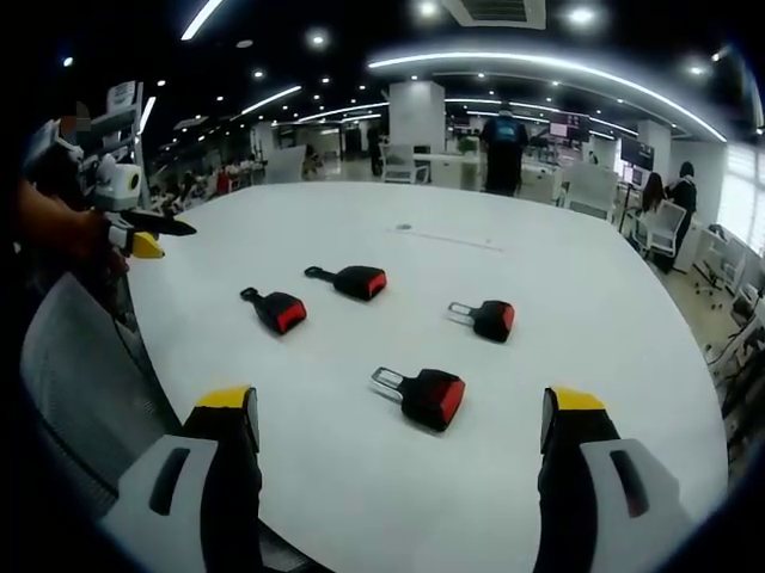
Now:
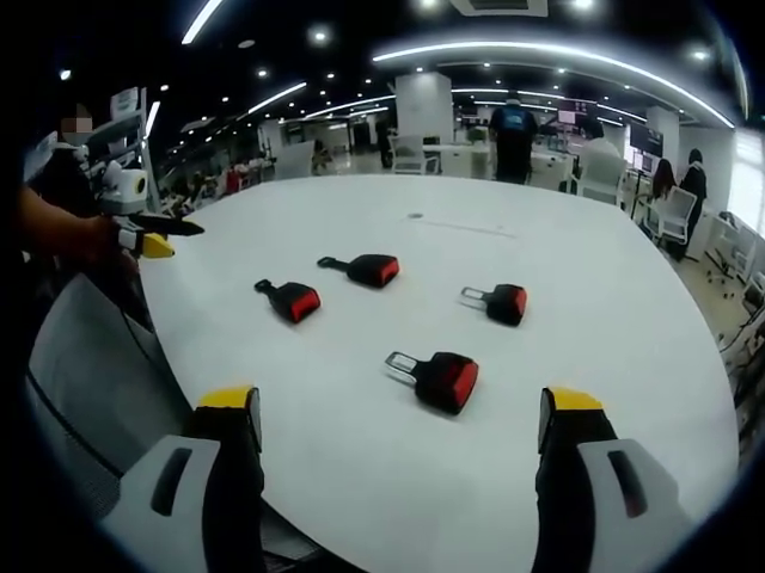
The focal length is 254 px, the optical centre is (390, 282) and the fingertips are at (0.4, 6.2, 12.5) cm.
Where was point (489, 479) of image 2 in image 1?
[475, 494]
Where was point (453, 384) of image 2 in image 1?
[439, 402]
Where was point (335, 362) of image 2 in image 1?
[321, 375]
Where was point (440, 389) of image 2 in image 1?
[427, 406]
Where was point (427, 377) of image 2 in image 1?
[413, 394]
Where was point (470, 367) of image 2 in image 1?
[456, 384]
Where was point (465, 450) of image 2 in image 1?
[451, 466]
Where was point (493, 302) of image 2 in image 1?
[480, 318]
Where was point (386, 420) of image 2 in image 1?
[372, 436]
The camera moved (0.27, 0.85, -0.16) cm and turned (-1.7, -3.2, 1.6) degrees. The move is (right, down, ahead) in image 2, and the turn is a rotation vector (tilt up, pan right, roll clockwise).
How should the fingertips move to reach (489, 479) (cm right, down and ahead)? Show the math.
In image 1: (475, 494)
Lens distortion: too large to triangulate
Depth: about 14.2 cm
Right of the camera: about 7.8 cm
Down from the camera: about 15.5 cm
Offset = (right, down, depth) - fingertips = (7.8, 15.5, 14.2) - (0.4, 6.2, 12.5) = (7.4, 9.3, 1.7) cm
Between the fingers? no
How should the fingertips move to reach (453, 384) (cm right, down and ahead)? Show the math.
In image 1: (439, 402)
Lens distortion: small
With the camera's turn undone = (439, 402) rotated by (1.7, 3.2, -1.6) degrees = (456, 393)
Disparity in y = 393 - 384 = 9 px, too small to triangulate
Depth: about 20.0 cm
Right of the camera: about 5.4 cm
Down from the camera: about 8.9 cm
Offset = (right, down, depth) - fingertips = (5.4, 8.9, 20.0) - (0.4, 6.2, 12.5) = (5.0, 2.7, 7.5) cm
Between the fingers? no
